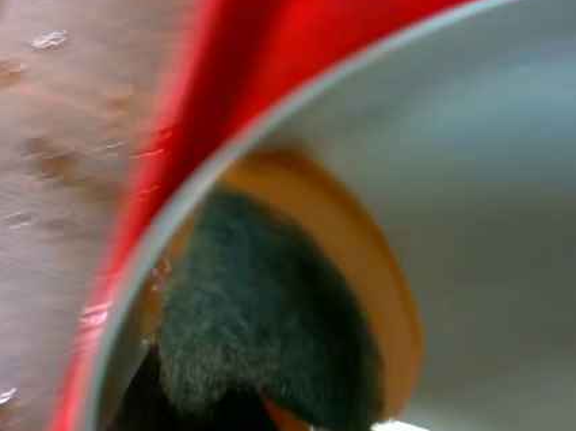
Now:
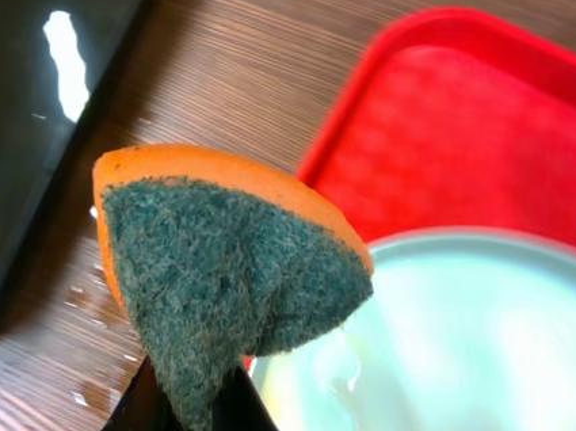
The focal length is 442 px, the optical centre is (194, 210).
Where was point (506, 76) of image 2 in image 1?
out of view
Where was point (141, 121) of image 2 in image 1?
out of view
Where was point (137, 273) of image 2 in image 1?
moved
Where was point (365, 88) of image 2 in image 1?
out of view
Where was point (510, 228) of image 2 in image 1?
out of view
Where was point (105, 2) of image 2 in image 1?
out of view
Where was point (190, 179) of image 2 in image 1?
moved
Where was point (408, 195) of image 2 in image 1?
out of view
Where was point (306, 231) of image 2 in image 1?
moved
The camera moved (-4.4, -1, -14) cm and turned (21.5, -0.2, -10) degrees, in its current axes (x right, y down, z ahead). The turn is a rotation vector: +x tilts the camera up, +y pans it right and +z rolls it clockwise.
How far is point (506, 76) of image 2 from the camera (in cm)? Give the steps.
In image 1: out of view, so can't triangulate
Depth ≈ 22.8 cm
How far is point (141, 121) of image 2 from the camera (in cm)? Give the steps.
In image 1: out of view, so can't triangulate
Depth ≈ 24.5 cm
